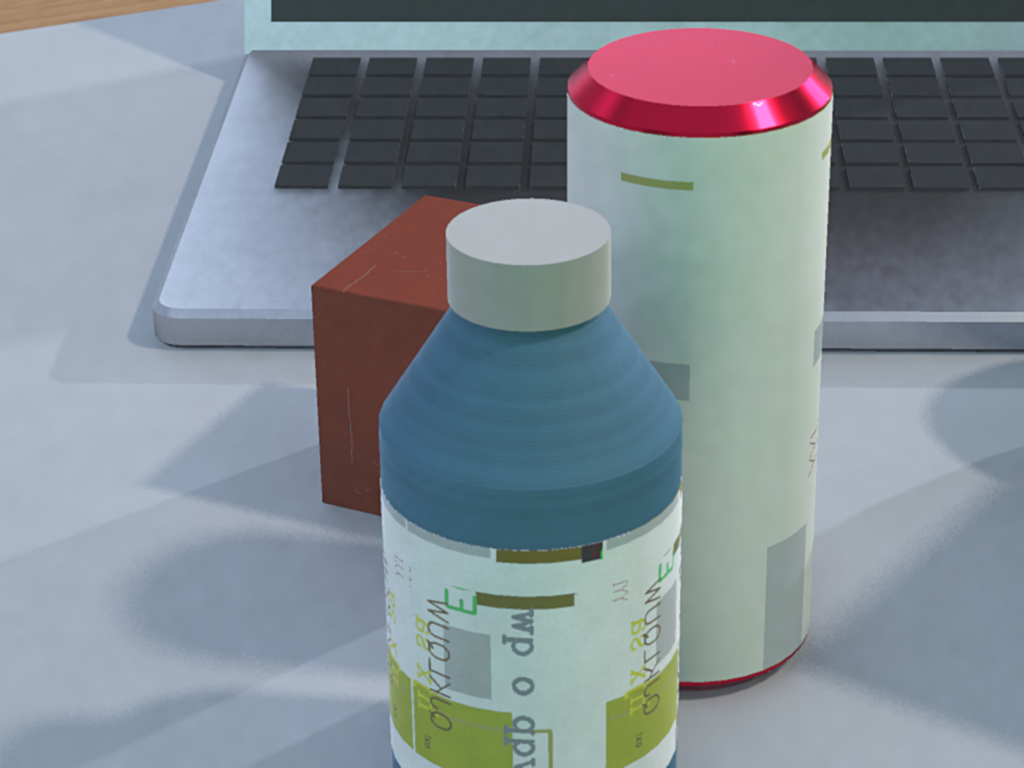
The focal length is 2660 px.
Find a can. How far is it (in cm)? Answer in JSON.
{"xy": [721, 307], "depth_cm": 52.5}
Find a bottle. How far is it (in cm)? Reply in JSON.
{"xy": [531, 512], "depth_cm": 47.6}
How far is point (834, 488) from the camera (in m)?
0.65
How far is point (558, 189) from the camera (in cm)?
78.8
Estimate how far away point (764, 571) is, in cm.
55.7
